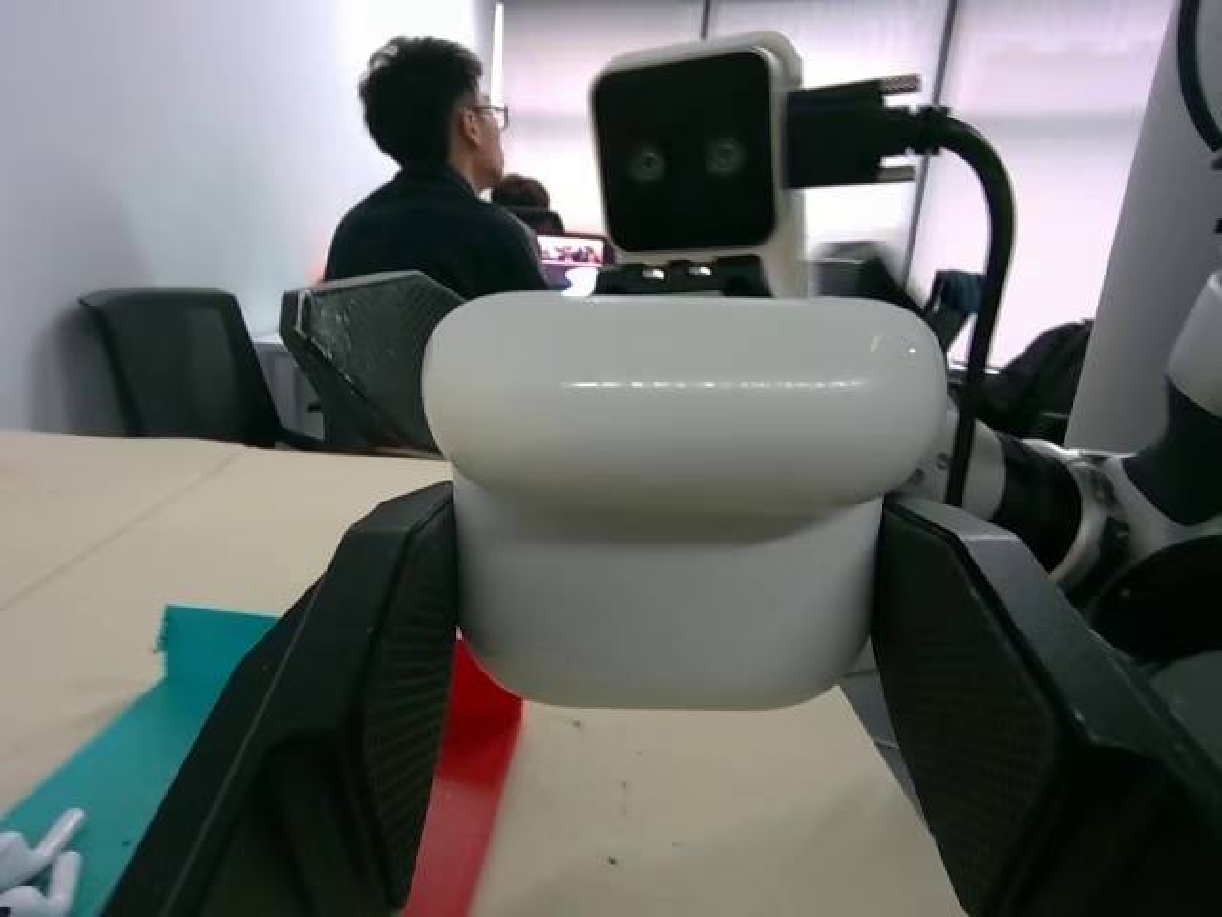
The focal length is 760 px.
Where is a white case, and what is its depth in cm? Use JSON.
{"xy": [678, 499], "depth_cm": 7.8}
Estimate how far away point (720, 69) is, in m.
0.156
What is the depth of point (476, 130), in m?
1.091
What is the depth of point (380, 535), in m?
0.079
